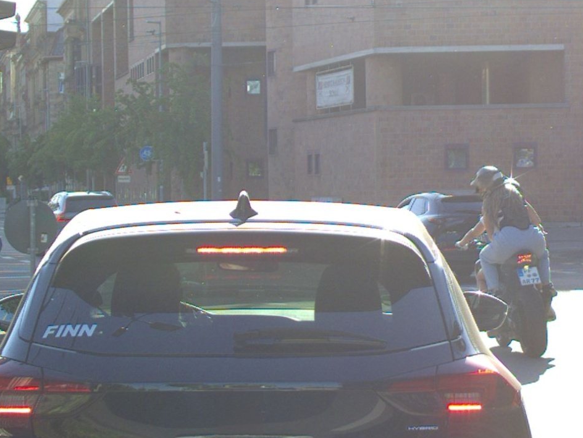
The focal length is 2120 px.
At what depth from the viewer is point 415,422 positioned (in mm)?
5657

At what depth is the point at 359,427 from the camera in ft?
17.9

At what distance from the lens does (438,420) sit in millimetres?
5484

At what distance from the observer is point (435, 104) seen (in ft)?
245

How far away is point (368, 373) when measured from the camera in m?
5.66

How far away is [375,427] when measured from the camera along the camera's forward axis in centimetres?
546

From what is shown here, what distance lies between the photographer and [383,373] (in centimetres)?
563

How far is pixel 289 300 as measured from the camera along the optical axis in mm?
5912

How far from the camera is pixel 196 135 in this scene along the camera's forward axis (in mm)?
79015

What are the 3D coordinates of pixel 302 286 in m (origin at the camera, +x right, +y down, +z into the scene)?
(0.03, 0.19, 5.97)

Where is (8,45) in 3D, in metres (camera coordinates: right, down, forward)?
(-2.44, -1.48, 18.31)

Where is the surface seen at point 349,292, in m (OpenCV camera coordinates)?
(0.16, 0.21, 5.96)
